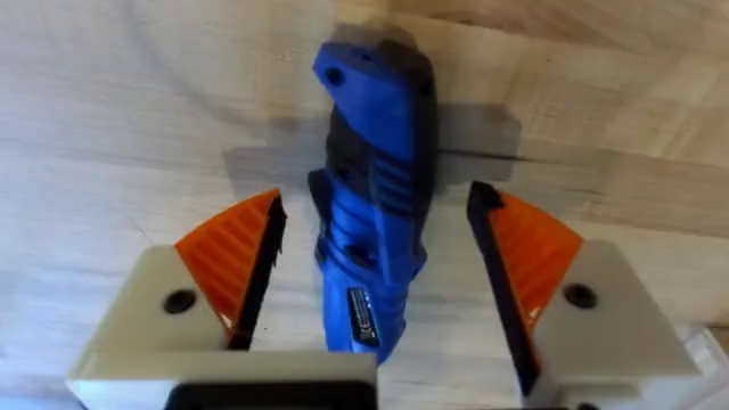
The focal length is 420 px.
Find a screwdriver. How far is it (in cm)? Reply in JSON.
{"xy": [374, 171], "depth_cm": 17.5}
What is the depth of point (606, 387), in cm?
8.9
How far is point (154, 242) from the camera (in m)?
0.244
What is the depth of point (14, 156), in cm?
21.1
